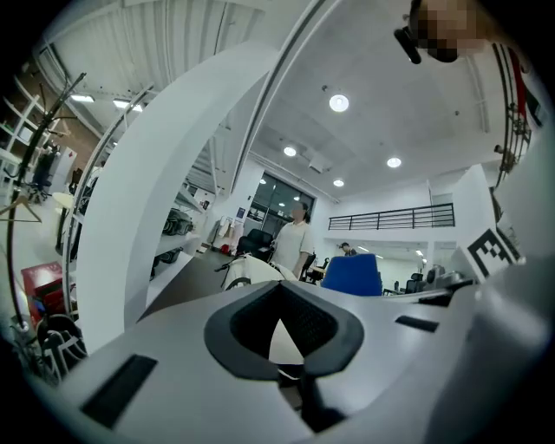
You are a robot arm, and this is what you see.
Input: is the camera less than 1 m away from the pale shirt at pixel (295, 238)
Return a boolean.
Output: False
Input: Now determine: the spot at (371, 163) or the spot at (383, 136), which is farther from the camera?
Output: The spot at (371, 163).
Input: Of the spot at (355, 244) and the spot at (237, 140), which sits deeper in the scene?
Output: The spot at (355, 244).
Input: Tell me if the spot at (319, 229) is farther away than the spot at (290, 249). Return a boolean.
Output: True
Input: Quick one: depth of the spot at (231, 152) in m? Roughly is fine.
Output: About 2.3 m.
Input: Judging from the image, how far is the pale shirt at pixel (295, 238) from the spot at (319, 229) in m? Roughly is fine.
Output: About 6.1 m.
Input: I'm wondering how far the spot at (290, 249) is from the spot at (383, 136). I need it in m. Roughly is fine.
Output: About 5.5 m.
